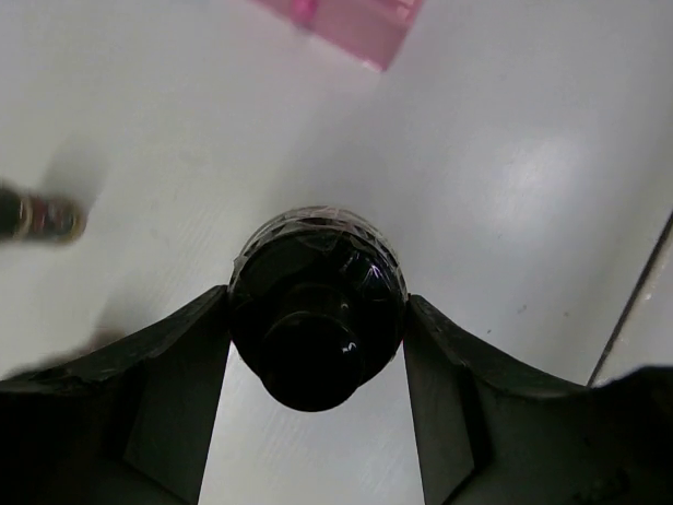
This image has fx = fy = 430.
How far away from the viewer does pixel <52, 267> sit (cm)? 31.9 cm.
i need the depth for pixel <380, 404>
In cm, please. 34.7 cm.
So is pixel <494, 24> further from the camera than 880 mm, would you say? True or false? False.
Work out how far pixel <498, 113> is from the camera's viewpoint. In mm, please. 357 mm.
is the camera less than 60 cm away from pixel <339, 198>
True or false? True.
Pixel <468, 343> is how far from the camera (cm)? 9.8 cm.
